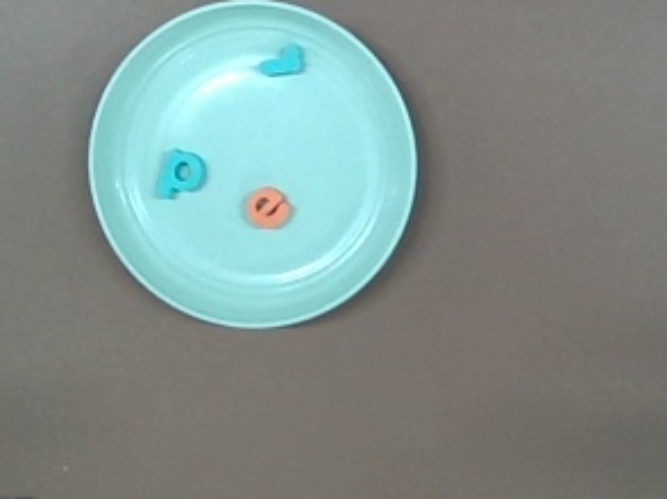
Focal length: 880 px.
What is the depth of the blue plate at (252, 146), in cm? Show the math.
Physical size ≈ 19.7 cm
Edges: (136, 47), (368, 280)
Size in pixels = √((368 − 136)² + (280 − 47)²) = 329 px
Depth = focal length × physical size / size in pixels = 880 × 19.7 / 329 = 52.7 cm
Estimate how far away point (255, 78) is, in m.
0.54
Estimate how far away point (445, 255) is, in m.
0.55
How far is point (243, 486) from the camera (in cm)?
57.6
